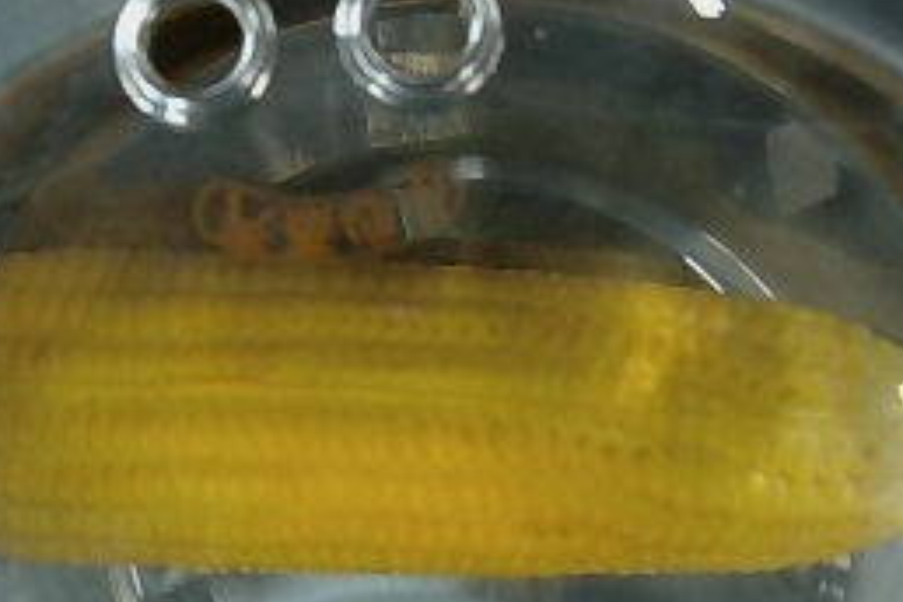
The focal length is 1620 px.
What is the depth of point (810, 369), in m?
0.229
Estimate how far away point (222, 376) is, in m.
0.246
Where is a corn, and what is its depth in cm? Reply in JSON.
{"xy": [92, 407], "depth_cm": 24.7}
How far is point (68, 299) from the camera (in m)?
0.247
